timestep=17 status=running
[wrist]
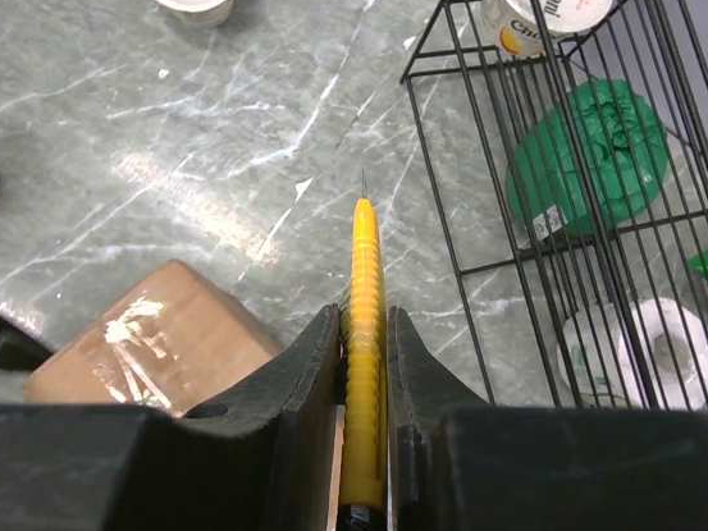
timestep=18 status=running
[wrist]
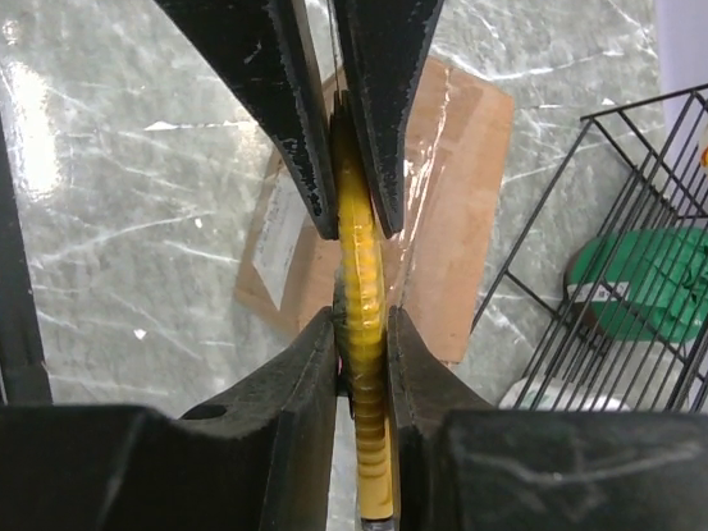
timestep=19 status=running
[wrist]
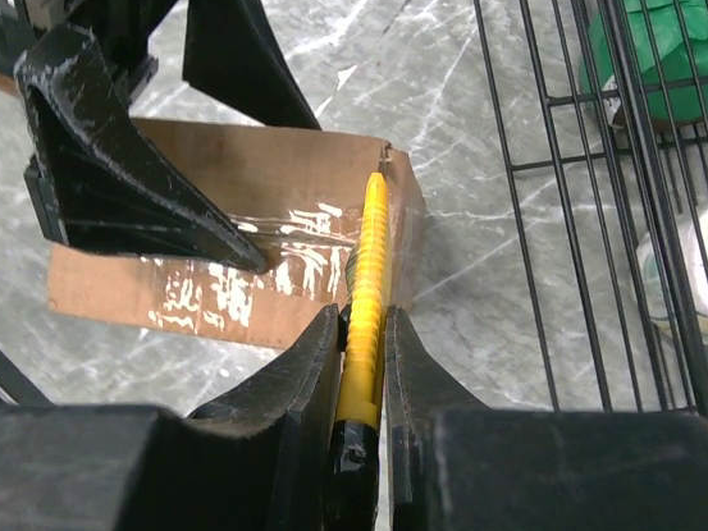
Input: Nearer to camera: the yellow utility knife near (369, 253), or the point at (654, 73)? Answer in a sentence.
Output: Of the yellow utility knife near (369, 253) and the point at (654, 73), the one in front from the camera's view is the yellow utility knife near (369, 253).
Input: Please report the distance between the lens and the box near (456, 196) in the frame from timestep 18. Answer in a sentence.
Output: The camera sees the box near (456, 196) in the frame from timestep 18 at a depth of 28.2 cm.
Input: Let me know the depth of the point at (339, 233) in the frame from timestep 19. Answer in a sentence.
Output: Along the camera's viewing axis, the point at (339, 233) in the frame from timestep 19 is 22.6 cm out.
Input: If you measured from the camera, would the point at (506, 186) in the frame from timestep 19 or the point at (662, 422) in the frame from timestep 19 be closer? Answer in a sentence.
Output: Of the point at (662, 422) in the frame from timestep 19 and the point at (506, 186) in the frame from timestep 19, the one nearer the lens is the point at (662, 422) in the frame from timestep 19.
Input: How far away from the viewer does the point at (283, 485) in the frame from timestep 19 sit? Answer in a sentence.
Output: The distance from the camera to the point at (283, 485) in the frame from timestep 19 is 6.2 cm.
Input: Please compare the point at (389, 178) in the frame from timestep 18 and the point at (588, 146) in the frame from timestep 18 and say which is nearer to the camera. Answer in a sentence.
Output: Comparing how far the point at (389, 178) in the frame from timestep 18 and the point at (588, 146) in the frame from timestep 18 are from the camera, the nearer is the point at (389, 178) in the frame from timestep 18.
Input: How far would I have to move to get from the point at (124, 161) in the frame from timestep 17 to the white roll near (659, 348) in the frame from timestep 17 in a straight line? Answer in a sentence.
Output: distance from the point at (124, 161) in the frame from timestep 17 to the white roll near (659, 348) in the frame from timestep 17 is roughly 51.3 cm
